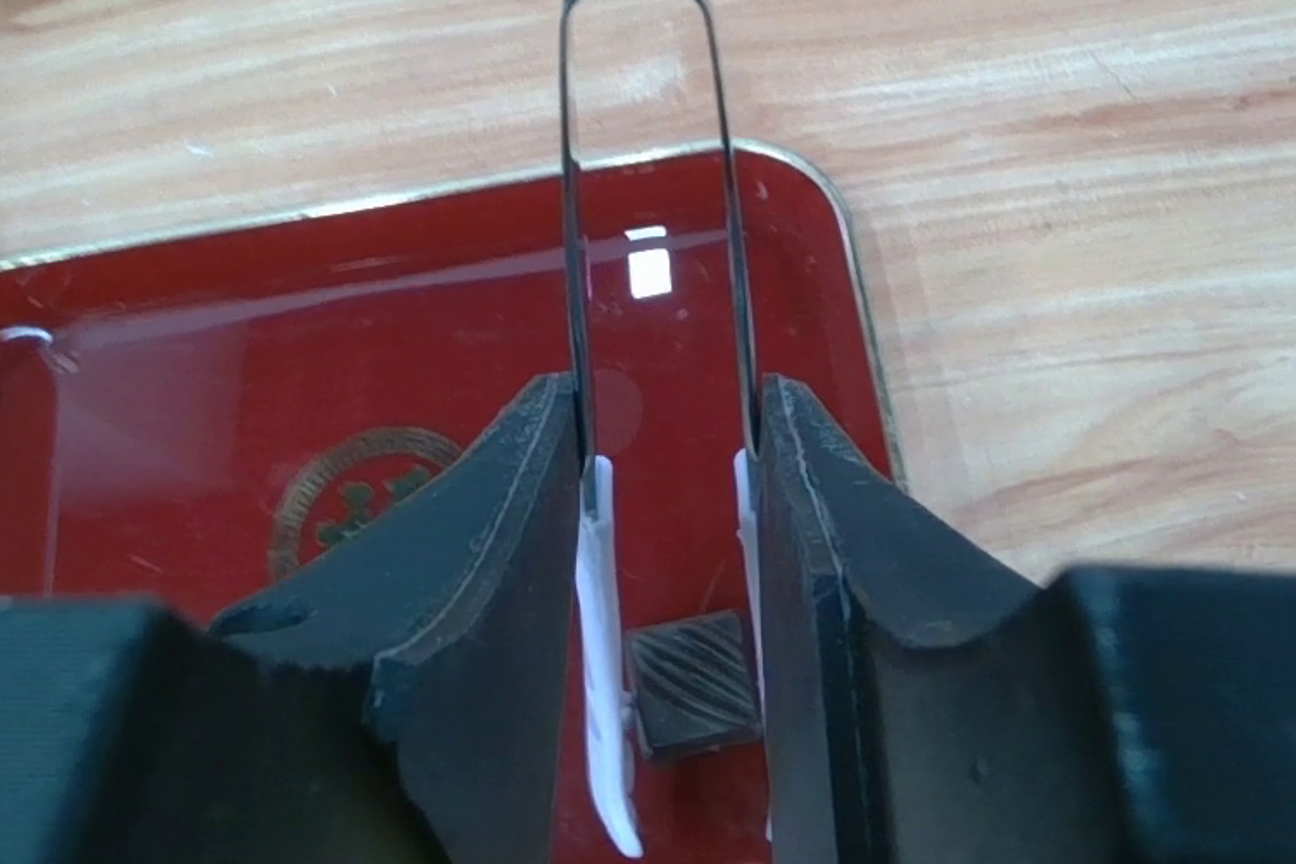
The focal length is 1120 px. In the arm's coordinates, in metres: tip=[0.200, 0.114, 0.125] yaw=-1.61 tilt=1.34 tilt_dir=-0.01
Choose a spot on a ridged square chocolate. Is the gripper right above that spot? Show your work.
Ridged square chocolate: at (694, 678)
Spot straight below the gripper: (722, 579)
Error right in the image ~ -0.005 m
Error up in the image ~ -0.022 m
Image right, in the arm's axes = (cos(yaw), sin(yaw)) = (cos(-1.61), sin(-1.61)) = (-0.039, -0.999)
Image up, in the arm's axes = (-sin(yaw), cos(yaw)) = (0.999, -0.039)
Move = error right * image right + error up * image up = -0.005 * (-0.039, -0.999) + (-0.022) * (0.999, -0.039) = (-0.022, 0.006) m
Goal = tip + move = (0.200, 0.114) + (-0.022, 0.006) = (0.178, 0.120) m
Distance to move = sqrt((-0.022)**2 + 0.006**2) = 0.023 m
Lined up (within 0.02 m)? 0.023 >= 0.02, so no
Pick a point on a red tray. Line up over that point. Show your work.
Red tray: at (145, 394)
Spot straight below the gripper: (722, 579)
Error right in the image ~ -0.145 m
Error up in the image ~ 0.049 m
Image right, in the arm's axes = (cos(yaw), sin(yaw)) = (cos(-1.61), sin(-1.61)) = (-0.039, -0.999)
Image up, in the arm's axes = (-sin(yaw), cos(yaw)) = (0.999, -0.039)
Move = error right * image right + error up * image up = -0.145 * (-0.039, -0.999) + 0.049 * (0.999, -0.039) = (0.055, 0.143) m
Goal = tip + move = (0.200, 0.114) + (0.055, 0.143) = (0.255, 0.257) m
Distance to move = sqrt(0.055**2 + 0.143**2) = 0.153 m
Lined up to begin with (within 0.02 m)? 0.153 >= 0.02, so no
